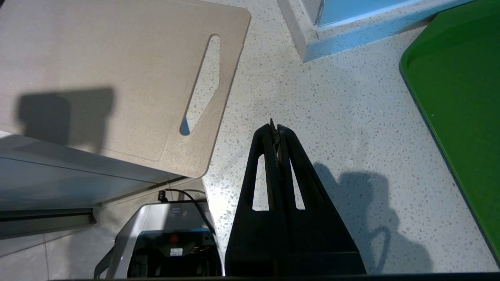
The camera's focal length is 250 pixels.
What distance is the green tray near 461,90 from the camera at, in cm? 29.5 centimeters
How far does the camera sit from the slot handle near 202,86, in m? 0.317 meters
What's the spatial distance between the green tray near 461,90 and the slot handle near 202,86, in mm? 312 millimeters
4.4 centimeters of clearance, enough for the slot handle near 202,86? yes
